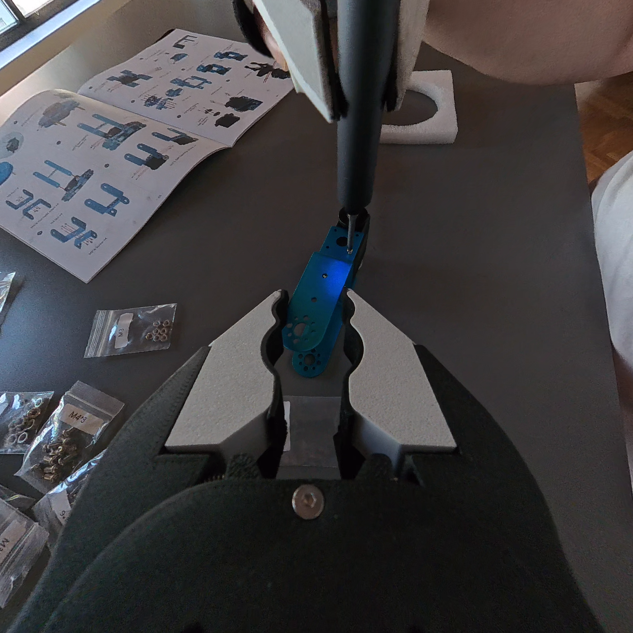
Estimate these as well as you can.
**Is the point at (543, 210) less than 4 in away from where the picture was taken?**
No.

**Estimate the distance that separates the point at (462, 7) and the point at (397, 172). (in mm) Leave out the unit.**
113

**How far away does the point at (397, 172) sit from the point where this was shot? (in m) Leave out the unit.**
0.266

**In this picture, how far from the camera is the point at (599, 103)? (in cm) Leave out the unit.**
184.5

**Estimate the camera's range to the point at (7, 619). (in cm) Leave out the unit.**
14.1

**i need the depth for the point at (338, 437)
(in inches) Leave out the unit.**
6.6

